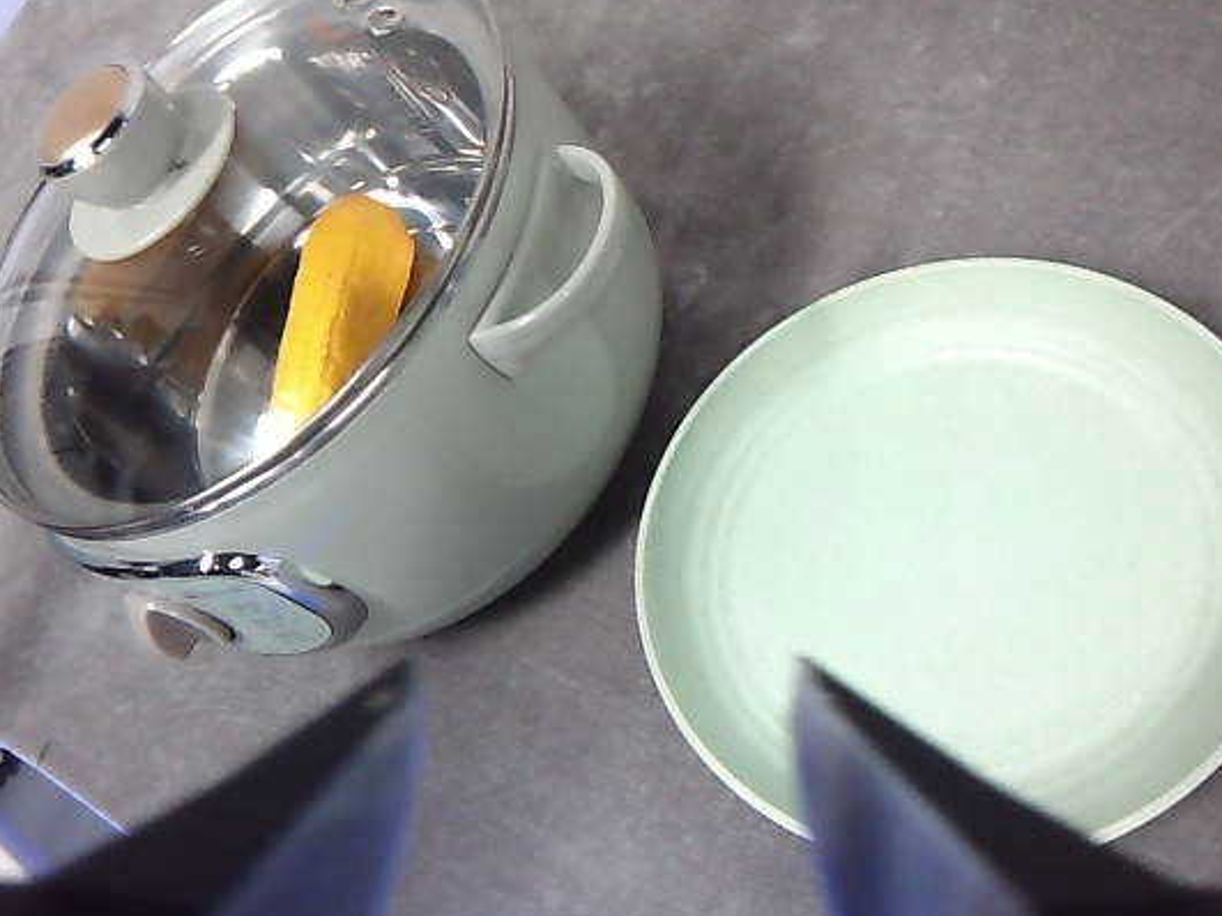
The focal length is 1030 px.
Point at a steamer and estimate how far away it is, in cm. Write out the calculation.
Position in the image: (431, 397)
Edges: (39, 523), (573, 127)
Size in pixels = sqrt((573 - 39)**2 + (523 - 127)**2) = 665 px
Actual size ~ 22.0 cm
Distance from the camera = focal length * actual size / size in pixels = 1030 * 22.0 / 665 = 34.1 cm
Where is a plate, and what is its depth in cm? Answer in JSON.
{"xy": [981, 535], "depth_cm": 33.9}
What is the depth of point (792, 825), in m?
0.306
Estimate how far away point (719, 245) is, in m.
0.447
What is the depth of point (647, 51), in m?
0.522
